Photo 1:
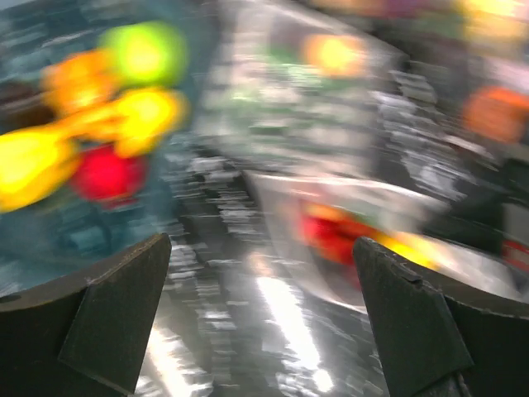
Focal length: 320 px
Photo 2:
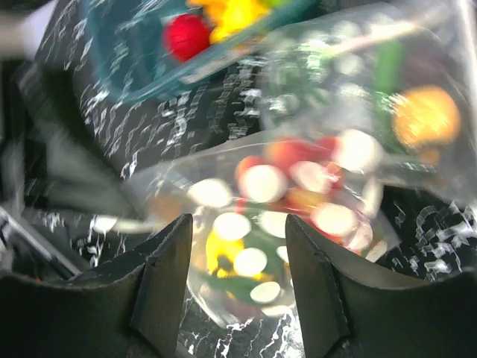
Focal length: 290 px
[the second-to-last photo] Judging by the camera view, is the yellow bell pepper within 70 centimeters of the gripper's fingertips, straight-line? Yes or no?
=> Yes.
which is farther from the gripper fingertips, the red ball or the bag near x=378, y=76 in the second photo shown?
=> The red ball.
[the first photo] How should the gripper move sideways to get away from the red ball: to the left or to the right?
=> Right.
